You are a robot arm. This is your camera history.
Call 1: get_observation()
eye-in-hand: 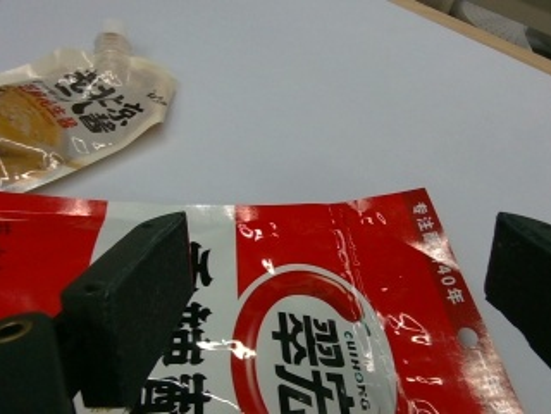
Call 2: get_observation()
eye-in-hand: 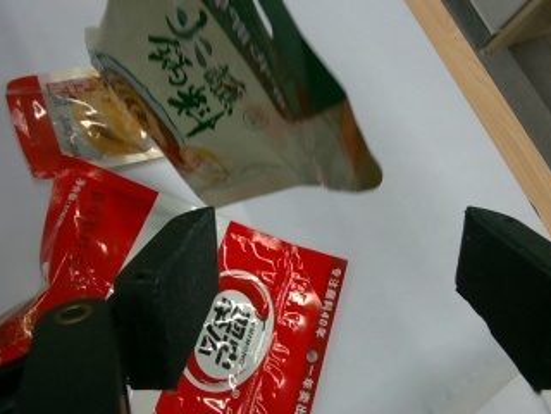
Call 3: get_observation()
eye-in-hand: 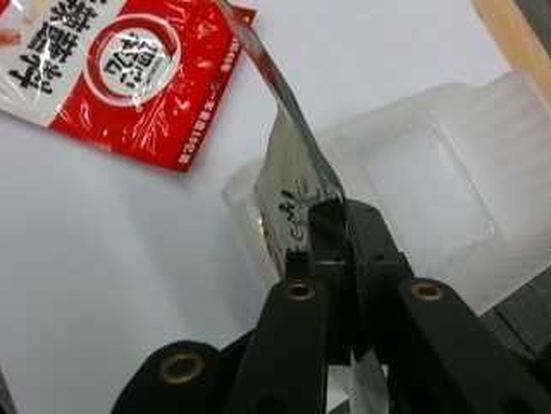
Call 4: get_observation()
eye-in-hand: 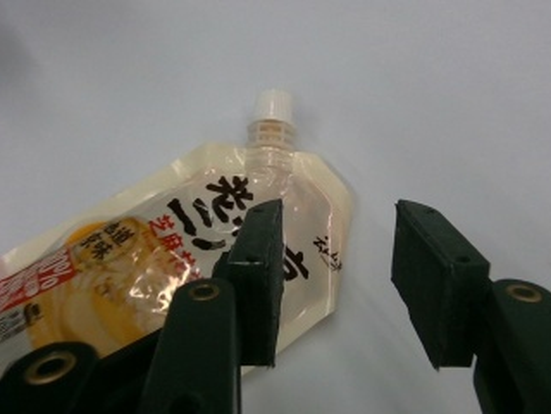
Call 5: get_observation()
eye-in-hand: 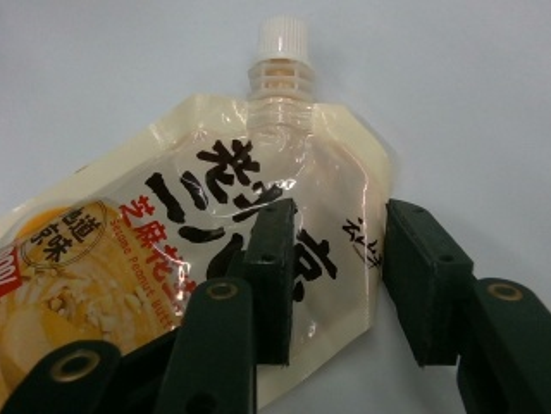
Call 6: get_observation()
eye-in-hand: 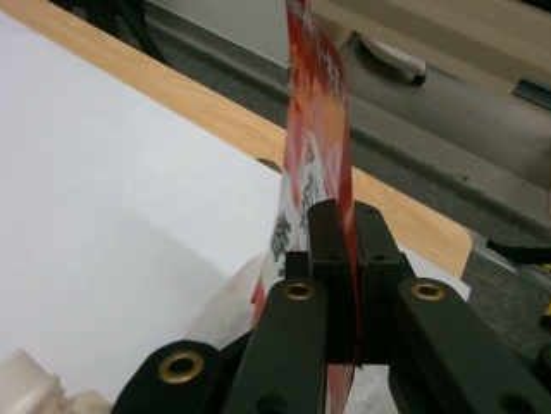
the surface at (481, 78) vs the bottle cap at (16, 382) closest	The bottle cap at (16, 382).
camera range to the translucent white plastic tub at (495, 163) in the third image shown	30 cm.
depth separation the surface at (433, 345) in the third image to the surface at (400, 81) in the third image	29 cm.
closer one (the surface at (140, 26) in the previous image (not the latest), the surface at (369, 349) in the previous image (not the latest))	The surface at (369, 349) in the previous image (not the latest).
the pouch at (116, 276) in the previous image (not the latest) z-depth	10 cm.
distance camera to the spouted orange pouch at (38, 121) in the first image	20 cm.
